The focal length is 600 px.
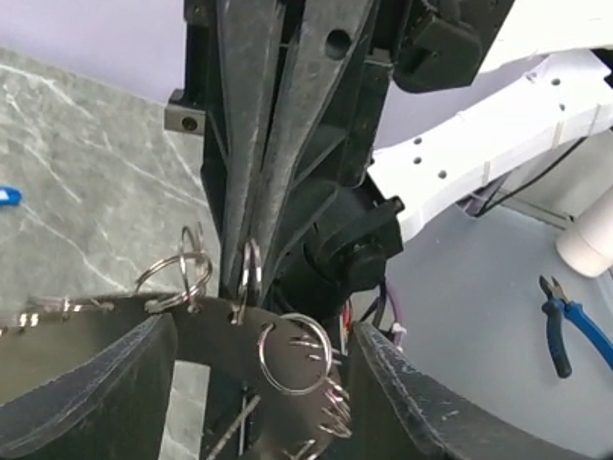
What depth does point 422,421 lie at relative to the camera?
0.085 meters

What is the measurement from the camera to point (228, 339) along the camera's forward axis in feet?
0.528

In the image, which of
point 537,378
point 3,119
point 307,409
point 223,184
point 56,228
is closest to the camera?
point 307,409

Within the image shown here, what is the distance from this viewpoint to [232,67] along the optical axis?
6.57 inches

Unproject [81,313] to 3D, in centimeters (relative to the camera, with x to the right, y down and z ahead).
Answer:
(-5.7, 2.1, 14.6)

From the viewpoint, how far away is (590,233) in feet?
2.630

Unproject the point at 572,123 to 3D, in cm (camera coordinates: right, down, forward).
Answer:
(19.8, -7.9, 45.4)

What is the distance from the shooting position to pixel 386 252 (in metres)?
0.469

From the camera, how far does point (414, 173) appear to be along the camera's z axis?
1.490 feet

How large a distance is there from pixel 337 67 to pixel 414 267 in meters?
0.524

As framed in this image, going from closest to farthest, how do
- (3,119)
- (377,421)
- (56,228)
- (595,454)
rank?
(377,421) → (56,228) → (3,119) → (595,454)

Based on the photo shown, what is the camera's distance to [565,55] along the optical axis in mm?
462

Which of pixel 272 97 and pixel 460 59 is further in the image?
pixel 460 59

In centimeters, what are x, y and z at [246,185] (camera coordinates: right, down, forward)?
(-1.6, -1.2, 16.3)

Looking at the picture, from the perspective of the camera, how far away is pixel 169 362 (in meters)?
0.144

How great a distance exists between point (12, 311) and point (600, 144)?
799 mm

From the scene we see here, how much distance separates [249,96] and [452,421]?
110 mm

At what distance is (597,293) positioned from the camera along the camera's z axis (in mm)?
815

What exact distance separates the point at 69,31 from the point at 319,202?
577mm

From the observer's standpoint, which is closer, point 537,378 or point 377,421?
point 377,421

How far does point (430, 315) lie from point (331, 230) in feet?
0.739

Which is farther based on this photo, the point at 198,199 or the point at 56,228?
the point at 198,199

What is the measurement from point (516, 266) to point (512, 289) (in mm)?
50
